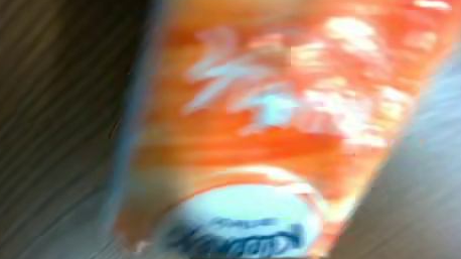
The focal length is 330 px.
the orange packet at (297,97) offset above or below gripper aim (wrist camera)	2 inches up
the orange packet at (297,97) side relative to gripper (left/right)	Right
